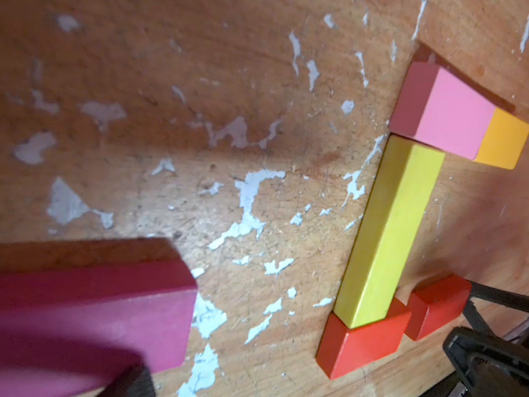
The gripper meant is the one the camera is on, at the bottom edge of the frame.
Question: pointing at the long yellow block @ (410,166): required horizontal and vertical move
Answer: 0.042 m to the right and 0.034 m up

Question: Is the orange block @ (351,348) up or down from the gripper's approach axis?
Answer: down

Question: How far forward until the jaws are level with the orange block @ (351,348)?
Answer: 0.054 m

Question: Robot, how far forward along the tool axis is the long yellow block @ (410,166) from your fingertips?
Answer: 0.070 m

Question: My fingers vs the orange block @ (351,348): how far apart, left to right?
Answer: 0.020 m to the right

